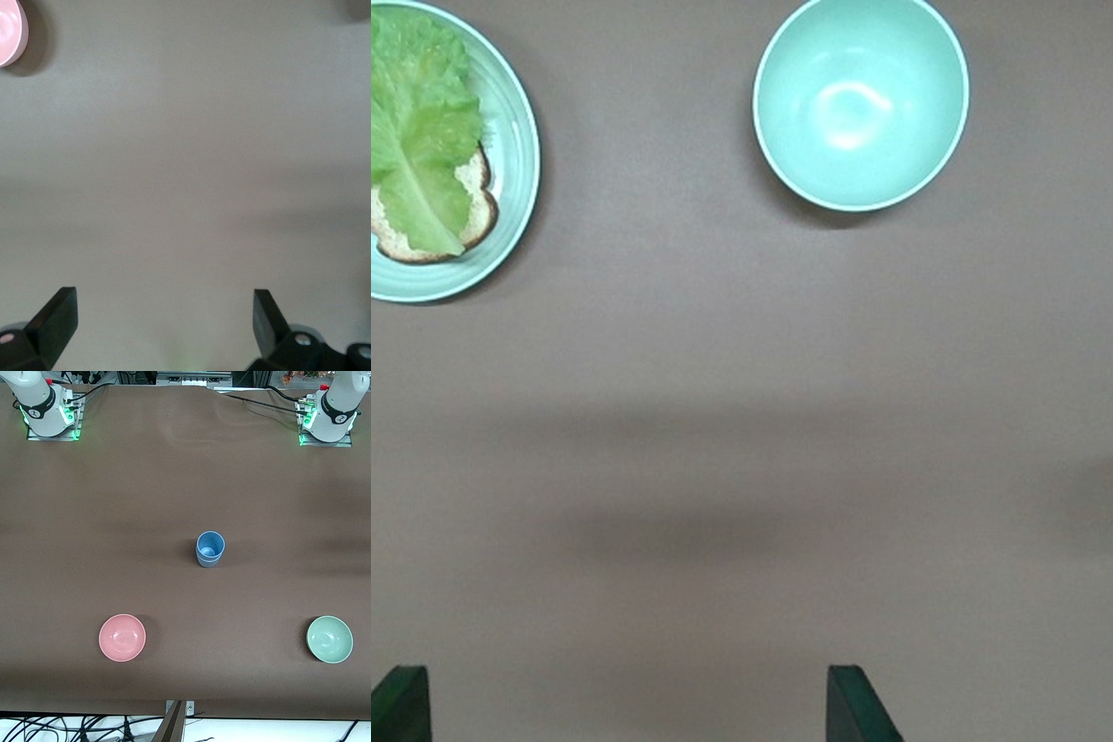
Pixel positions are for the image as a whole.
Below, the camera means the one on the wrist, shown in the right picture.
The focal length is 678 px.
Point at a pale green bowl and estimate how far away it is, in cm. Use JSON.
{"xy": [860, 100], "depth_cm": 46.1}
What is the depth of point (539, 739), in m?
0.583
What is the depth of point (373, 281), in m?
0.494
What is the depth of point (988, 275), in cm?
49.3
